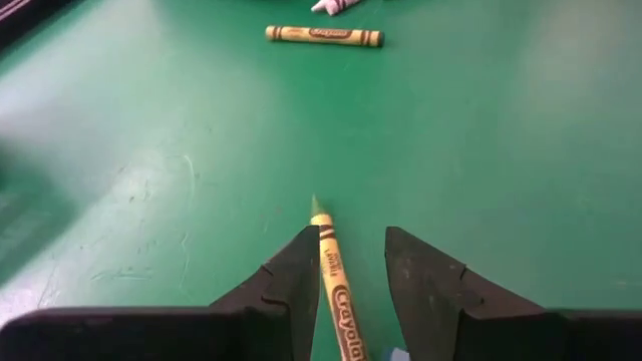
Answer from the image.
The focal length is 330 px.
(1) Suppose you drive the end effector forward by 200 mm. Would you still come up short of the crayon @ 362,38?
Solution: No
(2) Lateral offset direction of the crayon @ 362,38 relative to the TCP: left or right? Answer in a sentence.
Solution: To line up with the crayon @ 362,38, the gripper must shift right.
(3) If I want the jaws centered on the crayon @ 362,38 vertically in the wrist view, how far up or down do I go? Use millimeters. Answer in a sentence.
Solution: To bring the jaws onto the crayon @ 362,38 vertically in the wrist view, the gripper should travel 71 mm up.
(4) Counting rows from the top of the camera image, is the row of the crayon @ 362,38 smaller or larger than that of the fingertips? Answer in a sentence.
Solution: The row number is smaller for the crayon @ 362,38.
